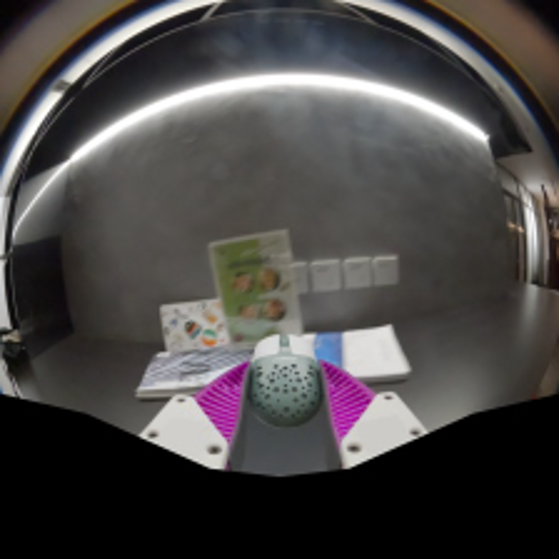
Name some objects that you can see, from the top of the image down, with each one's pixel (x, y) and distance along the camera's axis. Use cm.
white wall socket: [298, 268], 63.8 cm
white wall socket: [385, 270], 64.0 cm
white wall socket: [325, 273], 64.0 cm
white wall socket: [358, 273], 64.1 cm
green paper brochure: [253, 273], 56.8 cm
white patterned card: [188, 325], 62.0 cm
blue and white booklet: [368, 355], 46.4 cm

